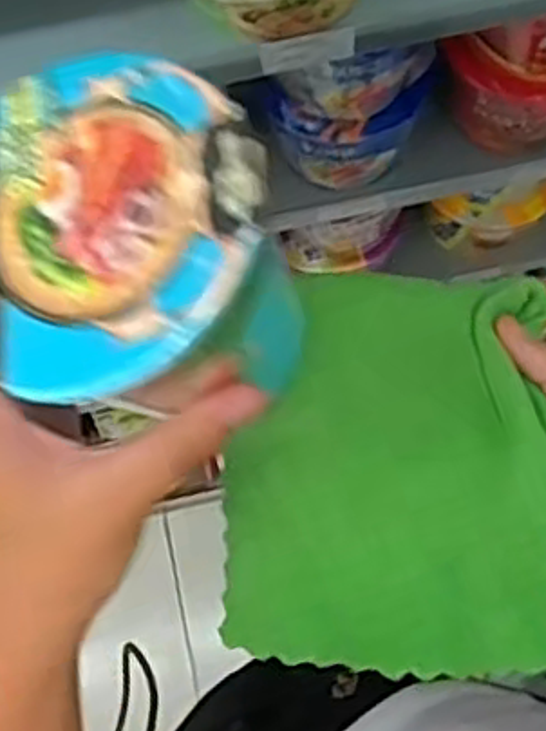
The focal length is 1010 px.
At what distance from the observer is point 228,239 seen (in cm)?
27.8

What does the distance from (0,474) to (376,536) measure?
146 mm

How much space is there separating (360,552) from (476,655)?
0.057m

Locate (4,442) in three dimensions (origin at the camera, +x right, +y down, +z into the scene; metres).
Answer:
(-0.089, 0.025, 0.342)

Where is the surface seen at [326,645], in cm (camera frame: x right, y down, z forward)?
(2.1, 10.8, 40.2)

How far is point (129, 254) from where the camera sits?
0.288 m

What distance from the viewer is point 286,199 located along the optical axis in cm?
79.6

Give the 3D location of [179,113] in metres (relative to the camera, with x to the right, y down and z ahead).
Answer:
(-0.027, -0.074, 0.295)

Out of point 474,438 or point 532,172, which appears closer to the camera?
point 474,438

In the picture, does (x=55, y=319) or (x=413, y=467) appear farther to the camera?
(x=413, y=467)

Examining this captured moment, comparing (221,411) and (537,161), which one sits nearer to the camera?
(221,411)

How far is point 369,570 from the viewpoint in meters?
0.401

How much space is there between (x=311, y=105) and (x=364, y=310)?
311 mm

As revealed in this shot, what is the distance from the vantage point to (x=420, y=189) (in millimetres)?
823

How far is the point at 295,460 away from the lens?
0.392 meters

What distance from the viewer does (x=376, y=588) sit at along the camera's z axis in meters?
0.400

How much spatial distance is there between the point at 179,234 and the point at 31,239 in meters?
0.047

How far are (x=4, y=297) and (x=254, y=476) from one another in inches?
5.40

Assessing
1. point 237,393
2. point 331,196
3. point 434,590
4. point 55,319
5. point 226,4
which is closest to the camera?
point 55,319

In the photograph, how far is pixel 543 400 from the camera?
38.9 cm

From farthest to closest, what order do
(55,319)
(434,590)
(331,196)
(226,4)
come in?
(331,196)
(226,4)
(434,590)
(55,319)

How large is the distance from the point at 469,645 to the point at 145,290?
193 mm

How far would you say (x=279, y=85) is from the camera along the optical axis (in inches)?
27.48
